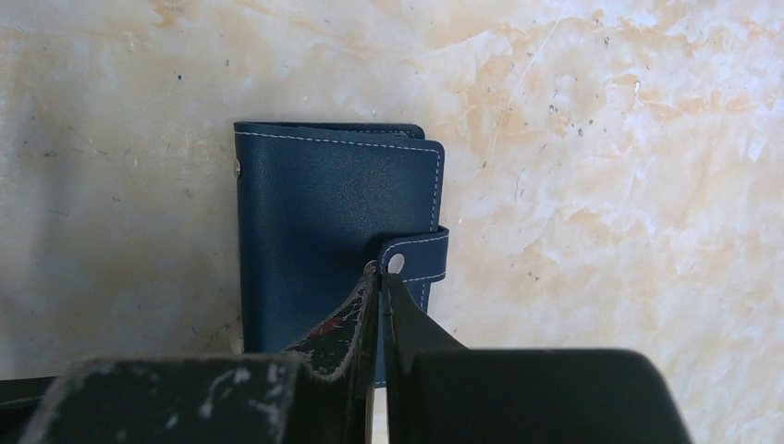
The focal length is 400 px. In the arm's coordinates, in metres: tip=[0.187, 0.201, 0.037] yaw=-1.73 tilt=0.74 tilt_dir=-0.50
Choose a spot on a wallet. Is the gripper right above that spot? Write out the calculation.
Wallet: at (341, 180)
Going straight down, the gripper lands at: (372, 269)
Offset right in the image ≈ -0.012 m
Offset up in the image ≈ 0.036 m
Image right, in the arm's axes = (cos(yaw), sin(yaw)) = (cos(-1.73), sin(-1.73)) = (-0.159, -0.987)
Image up, in the arm's axes = (-sin(yaw), cos(yaw)) = (0.987, -0.159)
Move = offset right · image right + offset up · image up = -0.012 · (-0.159, -0.987) + 0.036 · (0.987, -0.159) = (0.037, 0.006) m
Target = tip + move = (0.187, 0.201) + (0.037, 0.006) = (0.224, 0.207) m
Length of the move = √(0.037² + 0.006²) = 0.037 m
Lined up (within 0.02 m)? 0.037 ≥ 0.02, so no
